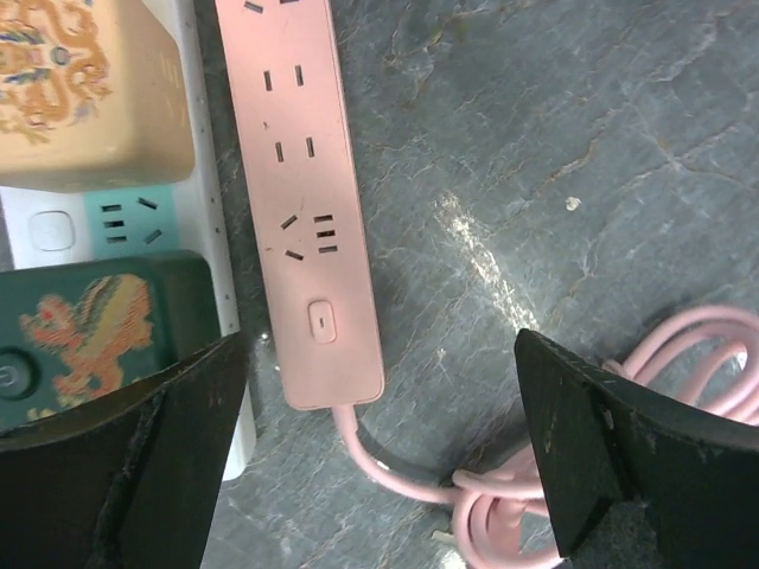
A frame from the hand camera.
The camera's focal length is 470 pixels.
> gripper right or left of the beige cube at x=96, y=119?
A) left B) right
B
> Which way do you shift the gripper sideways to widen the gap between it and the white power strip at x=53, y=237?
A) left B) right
B
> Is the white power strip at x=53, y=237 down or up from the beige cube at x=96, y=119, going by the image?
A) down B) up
A
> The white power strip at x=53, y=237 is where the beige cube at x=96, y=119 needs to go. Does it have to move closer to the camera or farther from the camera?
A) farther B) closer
A
